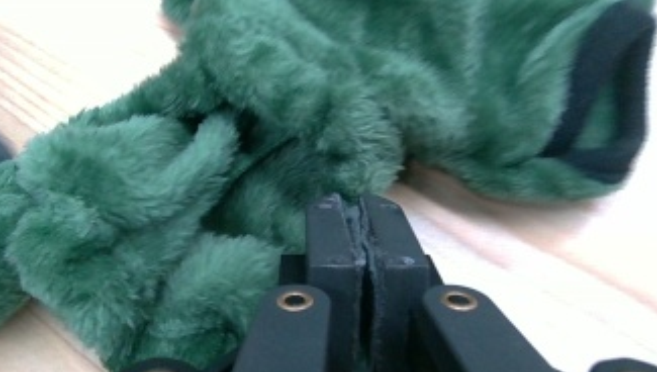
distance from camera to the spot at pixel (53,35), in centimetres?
Close to 18.8 cm.

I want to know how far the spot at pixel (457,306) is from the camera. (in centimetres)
Maybe 6.9 cm.

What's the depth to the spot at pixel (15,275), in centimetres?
The spot at pixel (15,275) sits about 11.0 cm away.

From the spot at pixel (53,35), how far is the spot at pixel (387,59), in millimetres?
Approximately 150 mm.

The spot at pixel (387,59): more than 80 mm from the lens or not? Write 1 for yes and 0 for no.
1

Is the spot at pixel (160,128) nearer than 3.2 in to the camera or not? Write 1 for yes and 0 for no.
0

